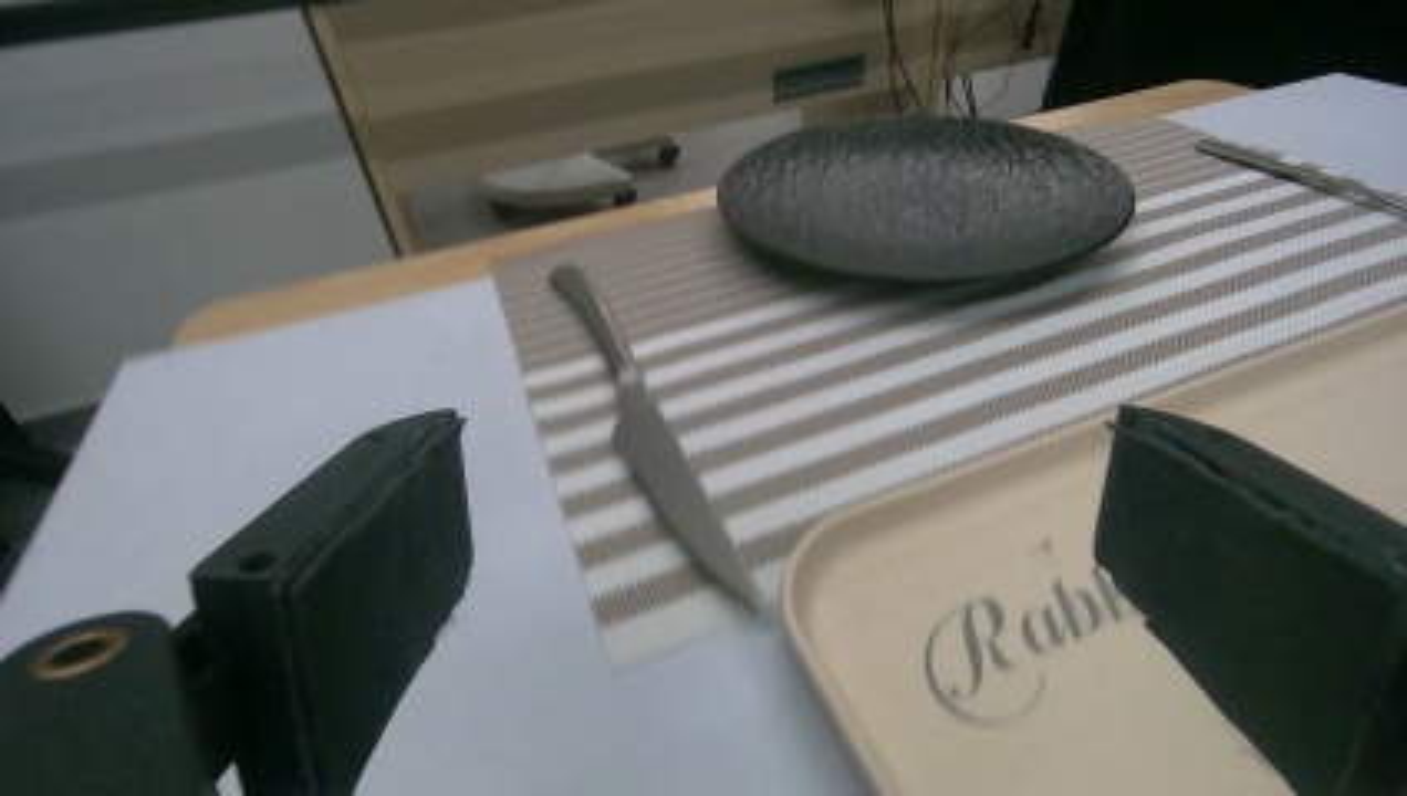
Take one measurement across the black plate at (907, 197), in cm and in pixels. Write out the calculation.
Physical size: about 20.0 cm
Edges: (722, 185), (1129, 211)
Size in the image = sqrt((1129 - 722)^2 + (211 - 185)^2) = 408 px
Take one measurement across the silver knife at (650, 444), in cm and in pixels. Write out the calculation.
Physical size: about 1.9 cm
Edges: (625, 458), (672, 433)
Size in the image = sqrt((672 - 625)^2 + (458 - 433)^2) = 53 px
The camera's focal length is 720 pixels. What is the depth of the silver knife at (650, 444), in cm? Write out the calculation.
Distance from the camera = focal length * physical size / size in the image = 720 * 1.9 / 53 = 25.8 cm
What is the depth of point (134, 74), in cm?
105.3
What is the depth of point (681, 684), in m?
0.189
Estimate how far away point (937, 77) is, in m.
1.586
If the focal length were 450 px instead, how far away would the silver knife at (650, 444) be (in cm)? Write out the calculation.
Distance from the camera = focal length * physical size / size in the image = 450 * 1.9 / 53 = 16.1 cm
